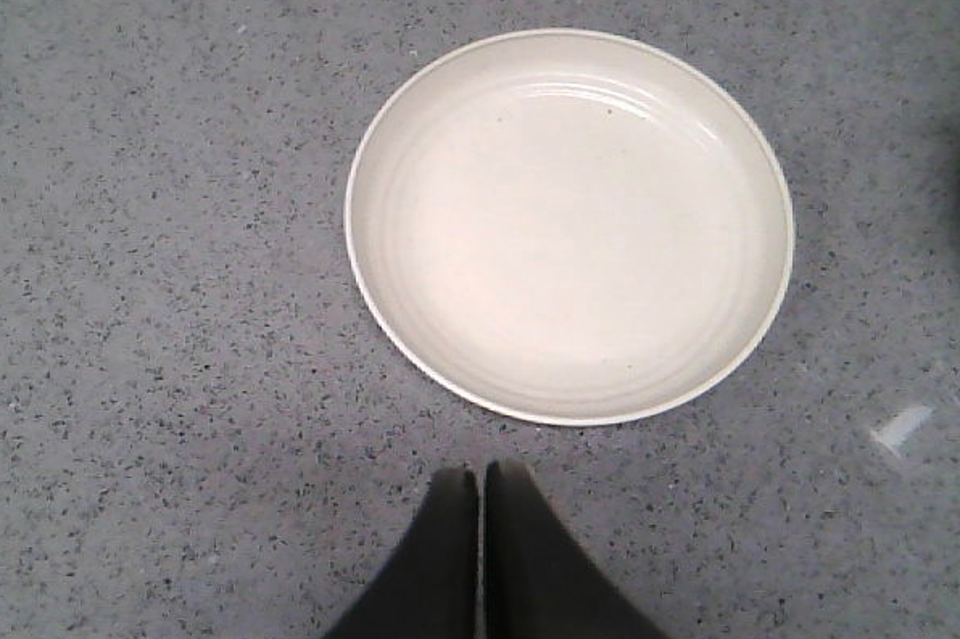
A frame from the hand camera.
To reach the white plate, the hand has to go right.
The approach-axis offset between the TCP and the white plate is 26 cm.
